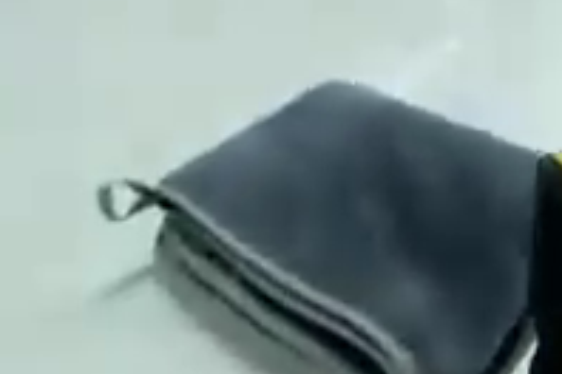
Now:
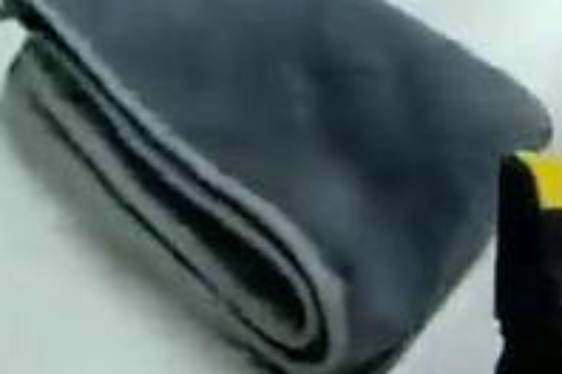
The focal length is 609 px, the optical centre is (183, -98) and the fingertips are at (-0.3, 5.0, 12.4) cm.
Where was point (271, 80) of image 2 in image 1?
[353, 211]
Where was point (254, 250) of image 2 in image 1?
[349, 343]
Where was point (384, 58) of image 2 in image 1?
[444, 172]
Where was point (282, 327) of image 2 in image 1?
out of view
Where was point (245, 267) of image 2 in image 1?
[347, 355]
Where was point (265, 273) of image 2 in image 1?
[360, 357]
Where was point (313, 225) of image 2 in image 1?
[389, 316]
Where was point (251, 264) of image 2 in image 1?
[350, 353]
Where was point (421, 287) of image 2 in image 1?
[478, 345]
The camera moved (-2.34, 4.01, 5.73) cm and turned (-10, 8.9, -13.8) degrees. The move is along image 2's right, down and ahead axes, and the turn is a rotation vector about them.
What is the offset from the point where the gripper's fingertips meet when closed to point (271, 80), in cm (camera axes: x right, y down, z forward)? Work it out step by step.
Same point in image 1: (353, 211)
Lens distortion: too large to triangulate
Depth ≈ 21.3 cm
Right of the camera ≈ 3.2 cm
Down from the camera ≈ 6.5 cm
Offset = (right, down, depth) - fingertips = (3.2, 6.5, 21.3) - (-0.3, 5.0, 12.4) = (3.5, 1.5, 8.9) cm
Between the fingers? no
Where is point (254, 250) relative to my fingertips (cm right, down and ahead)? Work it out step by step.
Same point in image 1: (349, 343)
Lens distortion: too large to triangulate
Depth ≈ 15.5 cm
Right of the camera ≈ 2.1 cm
Down from the camera ≈ 10.1 cm
Offset = (right, down, depth) - fingertips = (2.1, 10.1, 15.5) - (-0.3, 5.0, 12.4) = (2.4, 5.1, 3.1) cm
Between the fingers? no
